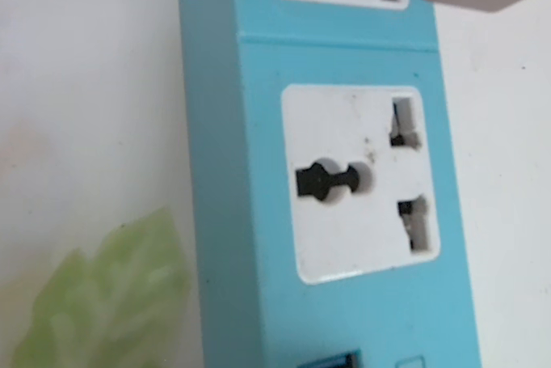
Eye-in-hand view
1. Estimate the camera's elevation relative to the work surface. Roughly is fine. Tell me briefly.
The camera is 0.12 metres above the work surface.
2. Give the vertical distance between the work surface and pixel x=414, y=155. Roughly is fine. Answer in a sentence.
Measured up from the work surface, pixel x=414, y=155 is at 0.03 metres.
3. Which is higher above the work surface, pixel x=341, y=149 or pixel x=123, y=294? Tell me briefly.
Of pixel x=341, y=149 and pixel x=123, y=294, pixel x=341, y=149 is higher.
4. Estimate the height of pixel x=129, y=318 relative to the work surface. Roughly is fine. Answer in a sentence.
Measured up from the work surface, pixel x=129, y=318 is at 0.00 metres.
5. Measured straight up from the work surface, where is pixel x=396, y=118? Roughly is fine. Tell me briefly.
Pixel x=396, y=118 is 0.03 metres above the work surface.
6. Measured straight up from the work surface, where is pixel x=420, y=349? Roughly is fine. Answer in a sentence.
Measured up from the work surface, pixel x=420, y=349 is at 0.03 metres.
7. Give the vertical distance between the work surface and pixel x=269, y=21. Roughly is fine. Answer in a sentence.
Measured up from the work surface, pixel x=269, y=21 is at 0.03 metres.
